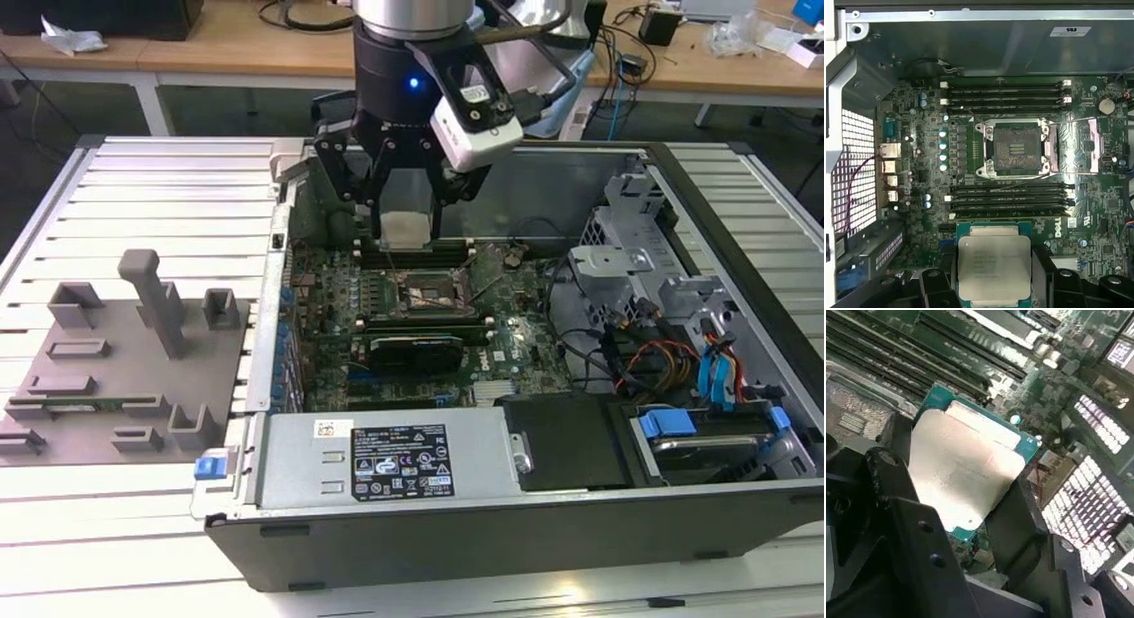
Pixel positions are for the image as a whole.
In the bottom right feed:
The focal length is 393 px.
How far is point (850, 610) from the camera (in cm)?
6.9
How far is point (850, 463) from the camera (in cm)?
11.3
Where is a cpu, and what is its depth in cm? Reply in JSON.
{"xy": [967, 472], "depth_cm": 14.5}
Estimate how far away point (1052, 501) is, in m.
0.308
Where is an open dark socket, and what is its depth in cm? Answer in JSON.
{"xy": [848, 409], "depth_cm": 31.2}
